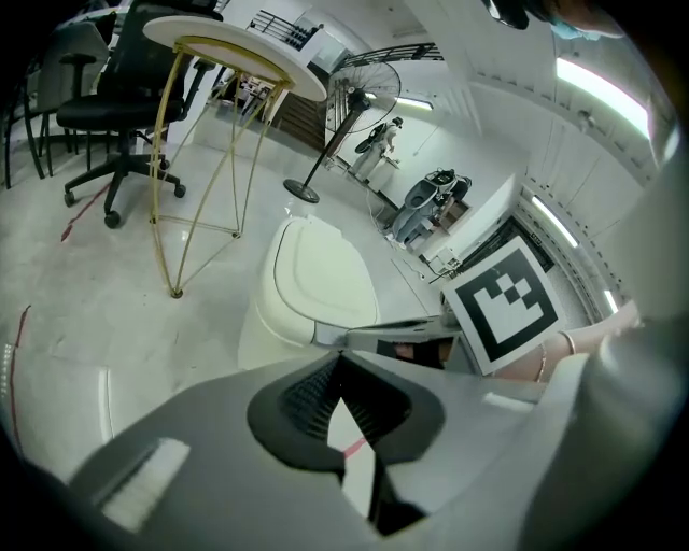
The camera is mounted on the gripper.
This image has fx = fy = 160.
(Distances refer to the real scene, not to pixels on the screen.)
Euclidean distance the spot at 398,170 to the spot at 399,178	0.22 m
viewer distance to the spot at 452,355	0.09 m
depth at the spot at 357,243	1.55 m
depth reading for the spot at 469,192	2.27 m
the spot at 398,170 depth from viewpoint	3.31 m
